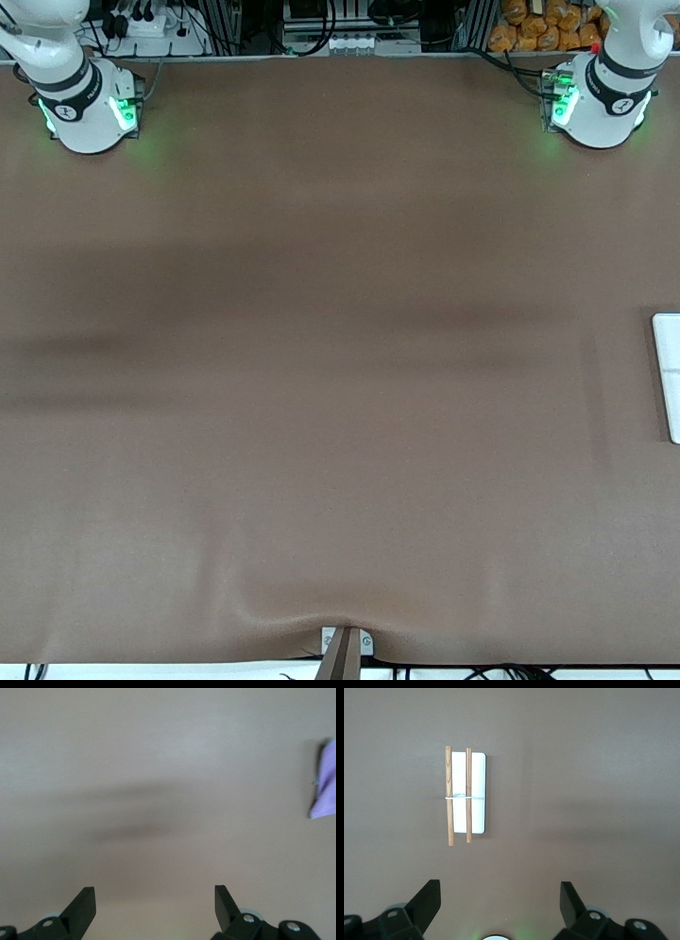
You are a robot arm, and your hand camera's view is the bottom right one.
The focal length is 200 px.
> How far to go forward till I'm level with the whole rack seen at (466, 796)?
356 mm
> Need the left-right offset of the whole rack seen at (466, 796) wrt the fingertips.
left 110 mm
